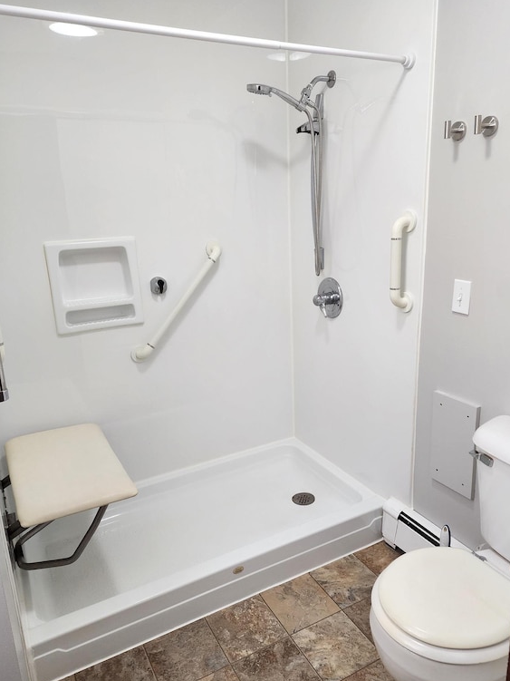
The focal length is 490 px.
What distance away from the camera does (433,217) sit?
1678mm

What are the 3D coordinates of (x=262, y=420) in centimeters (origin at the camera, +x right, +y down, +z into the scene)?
(4, 43, 267)

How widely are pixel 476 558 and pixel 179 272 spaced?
5.30 ft

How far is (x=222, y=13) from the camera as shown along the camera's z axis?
6.92 ft

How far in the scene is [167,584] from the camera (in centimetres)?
170

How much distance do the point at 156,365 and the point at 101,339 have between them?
28 cm

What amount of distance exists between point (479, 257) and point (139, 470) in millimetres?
1765

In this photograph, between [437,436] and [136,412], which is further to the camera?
[136,412]

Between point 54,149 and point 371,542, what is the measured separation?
6.78 feet

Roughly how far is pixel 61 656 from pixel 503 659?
127cm

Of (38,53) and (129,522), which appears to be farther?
(129,522)

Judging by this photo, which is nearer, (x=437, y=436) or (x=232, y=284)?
(x=437, y=436)

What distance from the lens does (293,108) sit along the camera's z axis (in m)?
2.30

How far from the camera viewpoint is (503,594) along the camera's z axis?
1247mm

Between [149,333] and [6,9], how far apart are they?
1.35m

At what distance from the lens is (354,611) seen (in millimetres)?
1765

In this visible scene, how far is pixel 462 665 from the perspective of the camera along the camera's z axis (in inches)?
43.8

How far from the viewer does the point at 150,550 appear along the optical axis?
206cm

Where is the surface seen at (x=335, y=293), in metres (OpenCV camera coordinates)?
(0.37, -0.21, 2.23)

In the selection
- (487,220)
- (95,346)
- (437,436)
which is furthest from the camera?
(95,346)

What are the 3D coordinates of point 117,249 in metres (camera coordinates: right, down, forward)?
(-0.60, -0.39, 2.14)

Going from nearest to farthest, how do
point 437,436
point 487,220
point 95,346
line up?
point 487,220
point 437,436
point 95,346

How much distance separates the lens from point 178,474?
8.08 feet
